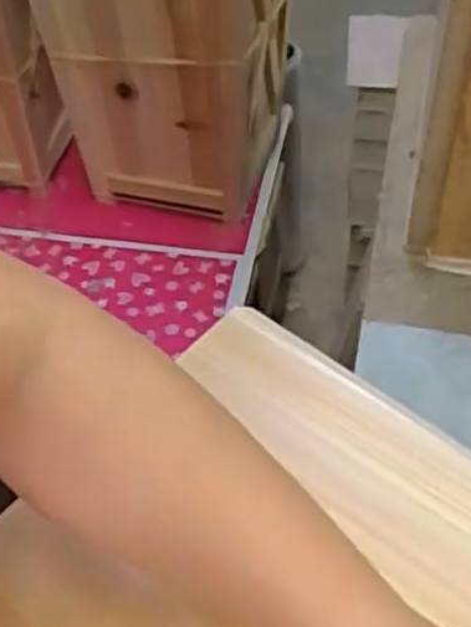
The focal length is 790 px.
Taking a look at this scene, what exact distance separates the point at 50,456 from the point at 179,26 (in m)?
0.584

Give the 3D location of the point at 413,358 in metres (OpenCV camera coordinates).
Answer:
(0.121, 0.030, 0.551)

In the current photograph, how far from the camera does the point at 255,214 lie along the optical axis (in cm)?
96.4

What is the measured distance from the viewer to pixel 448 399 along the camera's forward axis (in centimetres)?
53.3

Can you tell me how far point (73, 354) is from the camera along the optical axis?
29.8 cm

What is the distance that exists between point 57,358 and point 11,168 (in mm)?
766

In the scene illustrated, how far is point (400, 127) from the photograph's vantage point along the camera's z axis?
685 mm

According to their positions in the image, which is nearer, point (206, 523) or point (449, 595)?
point (206, 523)

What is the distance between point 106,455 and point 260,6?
0.645m

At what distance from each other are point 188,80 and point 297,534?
2.043 feet

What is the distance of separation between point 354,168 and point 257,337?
697mm

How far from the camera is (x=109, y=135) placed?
94.3 centimetres

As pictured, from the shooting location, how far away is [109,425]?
0.999 feet

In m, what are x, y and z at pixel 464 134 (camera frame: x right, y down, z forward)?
(0.151, -0.118, 0.523)

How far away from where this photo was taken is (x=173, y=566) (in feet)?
1.034

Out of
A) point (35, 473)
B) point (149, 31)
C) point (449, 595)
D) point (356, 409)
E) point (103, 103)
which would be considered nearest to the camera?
point (35, 473)

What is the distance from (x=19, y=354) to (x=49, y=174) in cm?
78.1

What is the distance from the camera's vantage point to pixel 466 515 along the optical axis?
0.407 metres

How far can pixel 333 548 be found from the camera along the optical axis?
0.323 m

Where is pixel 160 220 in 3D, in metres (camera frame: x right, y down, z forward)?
(-0.097, -0.121, 1.017)

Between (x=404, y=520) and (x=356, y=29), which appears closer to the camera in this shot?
(x=404, y=520)

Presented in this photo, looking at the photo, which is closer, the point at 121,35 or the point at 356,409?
the point at 356,409

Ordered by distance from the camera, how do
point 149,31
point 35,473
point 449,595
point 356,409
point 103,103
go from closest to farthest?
point 35,473, point 449,595, point 356,409, point 149,31, point 103,103
